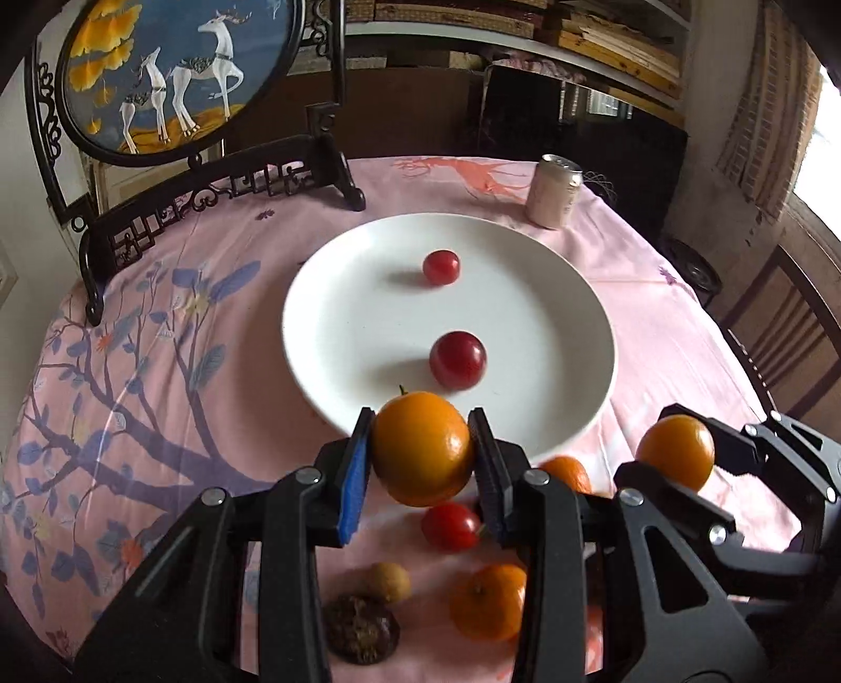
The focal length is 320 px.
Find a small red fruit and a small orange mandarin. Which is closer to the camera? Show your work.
Small red fruit: at (457, 356), depth ≈ 19.9 cm
Small orange mandarin: at (565, 468), depth ≈ 15.6 cm
Compare the depths: 15.6 < 19.9
Answer: small orange mandarin
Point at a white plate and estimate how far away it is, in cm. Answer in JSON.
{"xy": [363, 319], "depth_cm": 25.3}
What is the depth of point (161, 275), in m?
0.280
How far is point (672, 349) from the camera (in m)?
0.262
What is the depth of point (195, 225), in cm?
35.0
